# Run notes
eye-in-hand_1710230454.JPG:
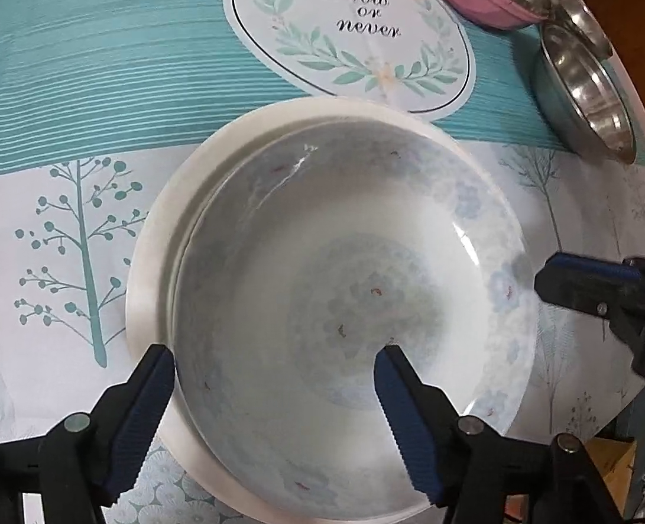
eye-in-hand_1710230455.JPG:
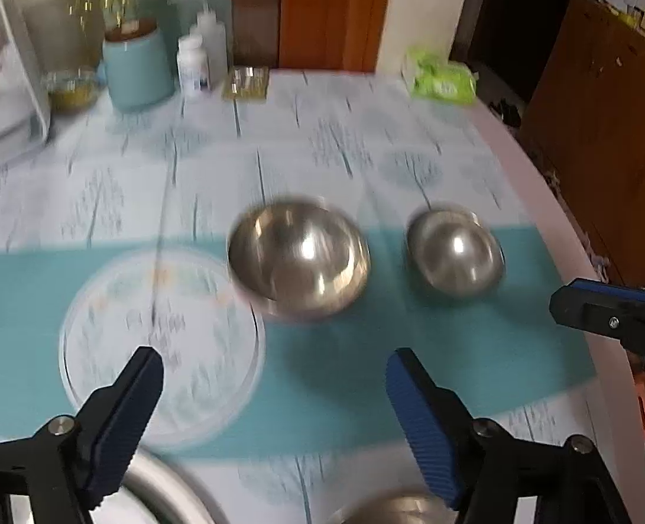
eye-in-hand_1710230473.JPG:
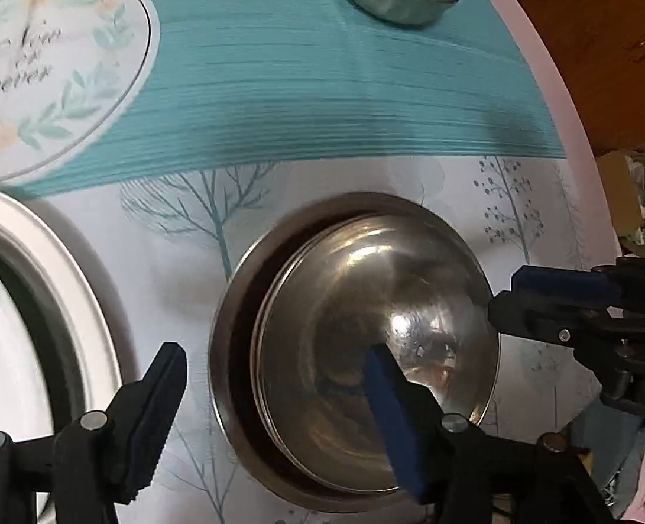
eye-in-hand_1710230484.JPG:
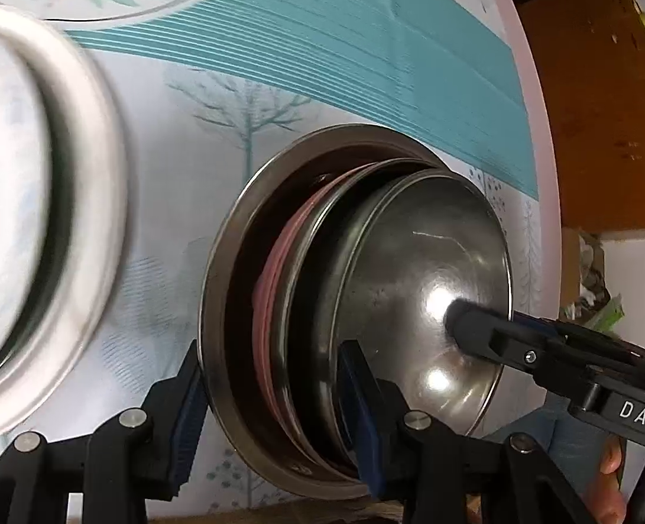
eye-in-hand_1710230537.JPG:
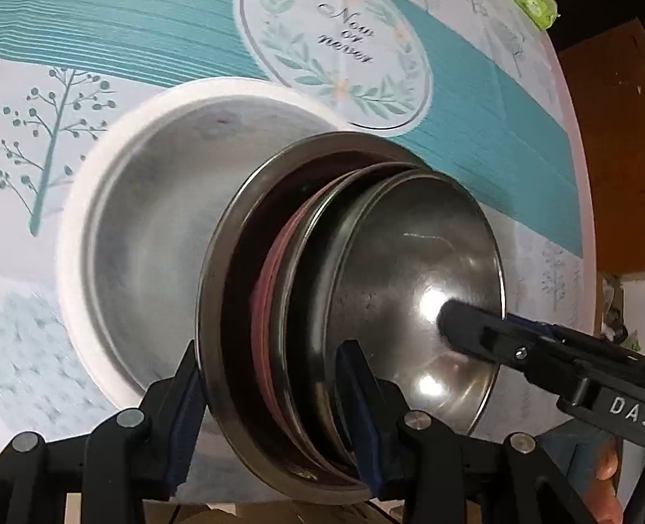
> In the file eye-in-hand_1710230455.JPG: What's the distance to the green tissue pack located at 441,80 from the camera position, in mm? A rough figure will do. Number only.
601
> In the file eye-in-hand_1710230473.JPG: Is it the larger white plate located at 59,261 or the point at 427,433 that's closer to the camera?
point at 427,433
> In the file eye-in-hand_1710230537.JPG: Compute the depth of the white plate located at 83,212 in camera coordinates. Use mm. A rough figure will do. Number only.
150
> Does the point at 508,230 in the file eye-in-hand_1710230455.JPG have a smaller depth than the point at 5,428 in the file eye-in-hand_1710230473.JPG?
No
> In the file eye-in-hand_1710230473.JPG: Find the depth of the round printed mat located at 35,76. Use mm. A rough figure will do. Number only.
160
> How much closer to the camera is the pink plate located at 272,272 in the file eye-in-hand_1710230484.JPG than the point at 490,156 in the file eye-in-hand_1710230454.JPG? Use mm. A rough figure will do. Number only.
129
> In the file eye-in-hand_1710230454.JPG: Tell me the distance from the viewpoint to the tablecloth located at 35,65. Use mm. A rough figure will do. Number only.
150
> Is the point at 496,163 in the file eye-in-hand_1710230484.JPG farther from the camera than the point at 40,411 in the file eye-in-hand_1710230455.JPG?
Yes
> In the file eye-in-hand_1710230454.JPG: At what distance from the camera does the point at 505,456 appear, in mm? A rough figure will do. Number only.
68
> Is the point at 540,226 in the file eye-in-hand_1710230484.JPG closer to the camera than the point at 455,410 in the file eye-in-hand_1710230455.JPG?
No
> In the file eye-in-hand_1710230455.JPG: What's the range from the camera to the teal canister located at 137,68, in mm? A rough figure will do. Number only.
446
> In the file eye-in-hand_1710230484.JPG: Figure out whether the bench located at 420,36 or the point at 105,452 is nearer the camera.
point at 105,452
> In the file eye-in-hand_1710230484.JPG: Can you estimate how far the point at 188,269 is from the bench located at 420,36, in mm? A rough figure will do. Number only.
294
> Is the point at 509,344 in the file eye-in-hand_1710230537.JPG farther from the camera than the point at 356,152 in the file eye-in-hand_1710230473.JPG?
No
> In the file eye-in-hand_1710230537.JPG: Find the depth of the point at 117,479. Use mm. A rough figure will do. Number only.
51
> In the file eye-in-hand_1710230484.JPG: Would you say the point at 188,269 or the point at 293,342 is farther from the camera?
point at 188,269
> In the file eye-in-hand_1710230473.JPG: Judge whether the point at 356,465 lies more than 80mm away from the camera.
Yes
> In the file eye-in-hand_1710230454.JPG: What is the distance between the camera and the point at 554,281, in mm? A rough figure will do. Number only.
146
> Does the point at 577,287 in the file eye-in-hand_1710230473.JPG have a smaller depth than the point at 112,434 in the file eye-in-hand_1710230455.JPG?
No
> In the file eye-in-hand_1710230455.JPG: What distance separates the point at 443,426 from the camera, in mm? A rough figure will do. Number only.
80
